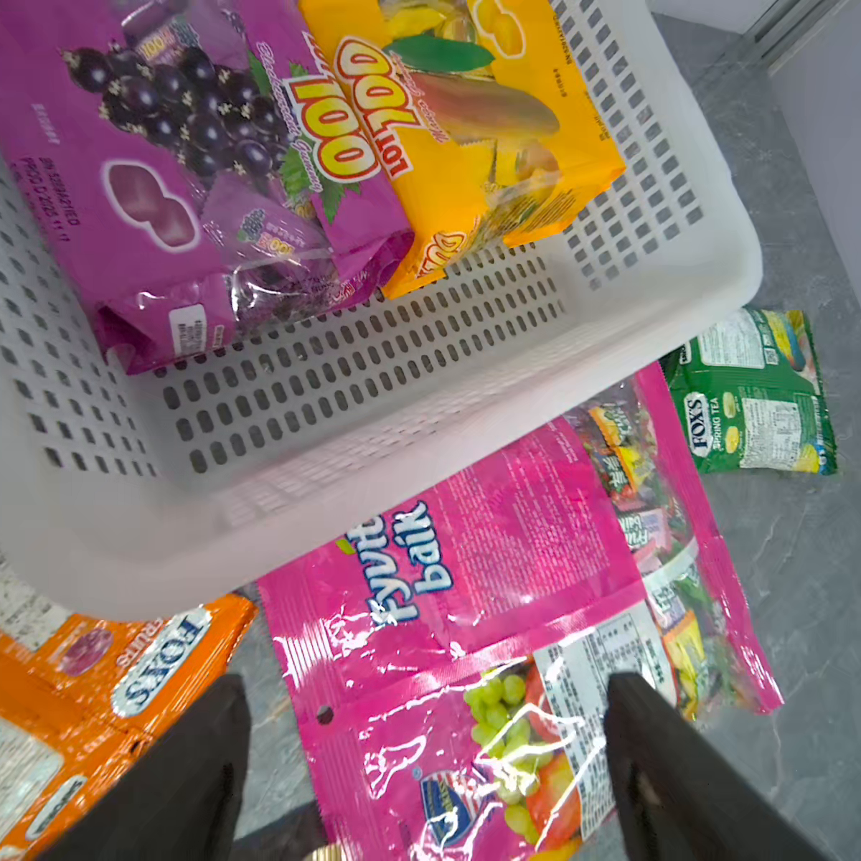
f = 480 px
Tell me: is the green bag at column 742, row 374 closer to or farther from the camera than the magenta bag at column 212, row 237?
farther
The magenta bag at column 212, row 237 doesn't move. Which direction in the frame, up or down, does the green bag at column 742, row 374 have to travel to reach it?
up
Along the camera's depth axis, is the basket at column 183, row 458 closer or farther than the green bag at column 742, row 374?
closer
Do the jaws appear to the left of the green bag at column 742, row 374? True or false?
True.
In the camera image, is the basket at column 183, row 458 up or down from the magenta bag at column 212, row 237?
down
